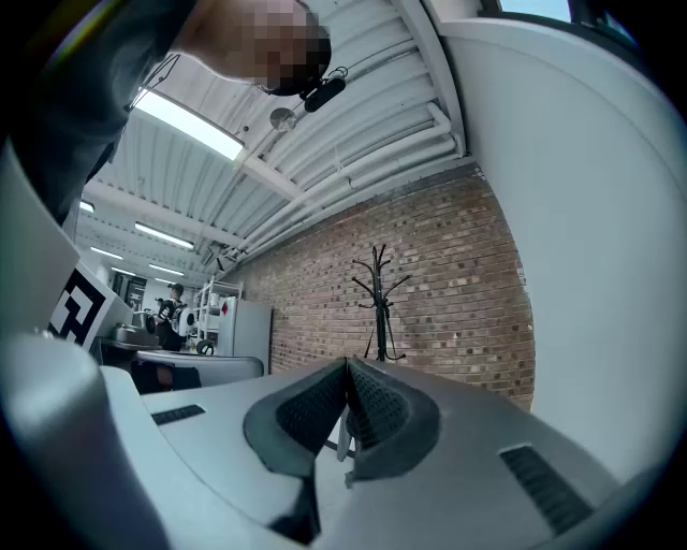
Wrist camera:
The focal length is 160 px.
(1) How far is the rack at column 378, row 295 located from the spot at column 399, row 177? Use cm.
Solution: 112.3 cm
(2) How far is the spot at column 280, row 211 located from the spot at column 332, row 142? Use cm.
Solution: 96.1 cm
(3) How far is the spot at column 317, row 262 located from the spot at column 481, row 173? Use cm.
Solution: 185.9 cm
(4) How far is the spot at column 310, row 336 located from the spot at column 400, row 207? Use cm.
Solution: 156.7 cm
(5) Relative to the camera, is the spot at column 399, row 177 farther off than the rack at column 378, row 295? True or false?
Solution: True
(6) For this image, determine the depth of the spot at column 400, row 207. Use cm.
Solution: 138.9 cm
